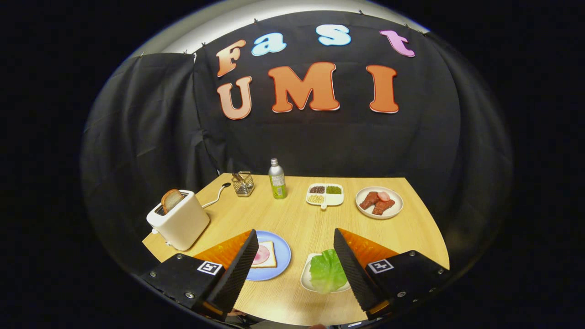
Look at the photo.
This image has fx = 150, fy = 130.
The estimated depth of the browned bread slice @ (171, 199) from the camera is 34 cm.
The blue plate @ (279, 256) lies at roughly 35 cm from the camera.
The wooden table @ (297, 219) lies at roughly 51 cm from the camera.
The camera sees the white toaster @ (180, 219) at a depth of 34 cm.
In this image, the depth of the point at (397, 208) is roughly 46 cm.
